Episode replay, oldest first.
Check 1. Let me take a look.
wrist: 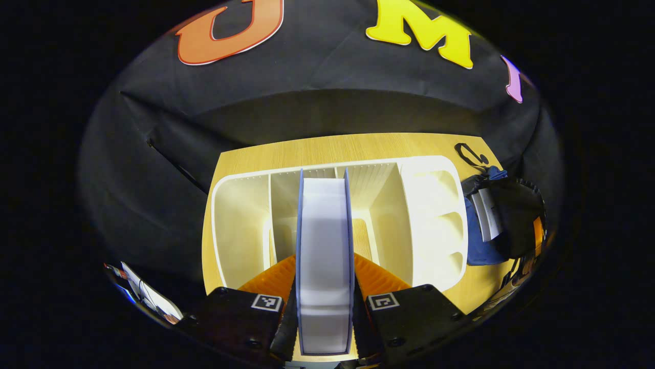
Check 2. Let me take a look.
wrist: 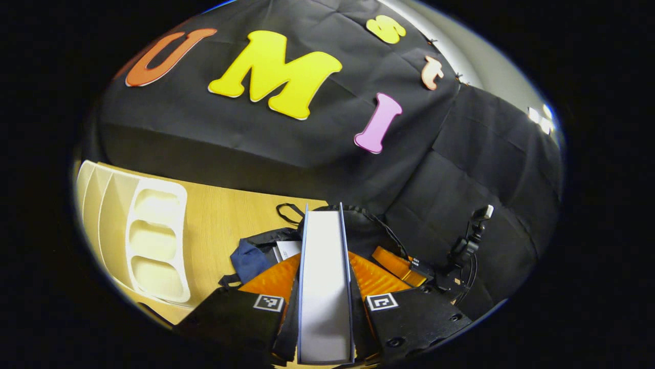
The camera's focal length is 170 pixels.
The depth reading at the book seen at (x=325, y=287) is 9.1 centimeters.
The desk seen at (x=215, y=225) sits 37.1 centimeters from the camera.
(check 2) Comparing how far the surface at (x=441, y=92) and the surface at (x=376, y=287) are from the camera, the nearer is the surface at (x=376, y=287).
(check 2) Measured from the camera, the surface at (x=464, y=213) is 73.3 centimeters away.
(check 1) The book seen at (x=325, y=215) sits 13.1 centimeters from the camera.
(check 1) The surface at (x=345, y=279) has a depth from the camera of 9.7 centimeters.
